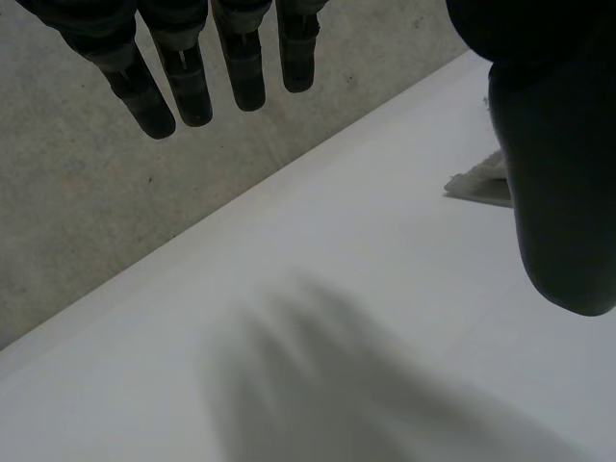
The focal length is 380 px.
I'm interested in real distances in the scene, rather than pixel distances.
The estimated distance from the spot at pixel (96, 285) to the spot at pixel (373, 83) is 0.629 m.
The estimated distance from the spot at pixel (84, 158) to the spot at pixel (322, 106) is 0.417 m.
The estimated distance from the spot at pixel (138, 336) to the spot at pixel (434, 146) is 0.375 m.
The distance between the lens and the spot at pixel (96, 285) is 0.594 m.
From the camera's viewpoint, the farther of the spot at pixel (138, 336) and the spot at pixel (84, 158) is the spot at pixel (84, 158).
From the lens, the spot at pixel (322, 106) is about 0.720 m away.
